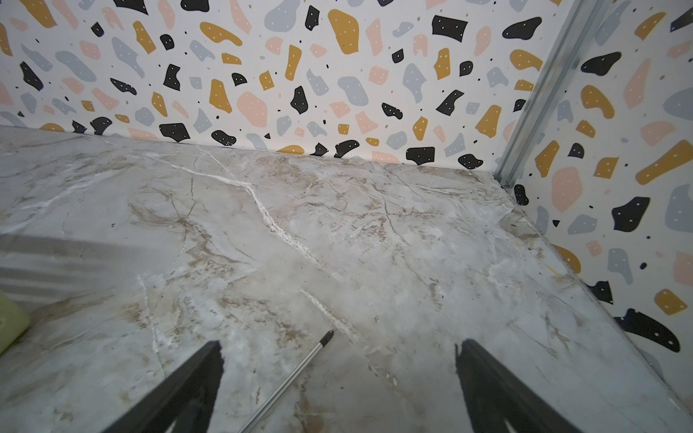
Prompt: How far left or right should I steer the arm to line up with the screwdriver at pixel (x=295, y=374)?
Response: Left by 0.031 metres.

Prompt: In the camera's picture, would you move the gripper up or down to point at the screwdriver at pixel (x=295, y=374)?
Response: Down.

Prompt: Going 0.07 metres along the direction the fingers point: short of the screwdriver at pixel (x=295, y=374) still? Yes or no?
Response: No.

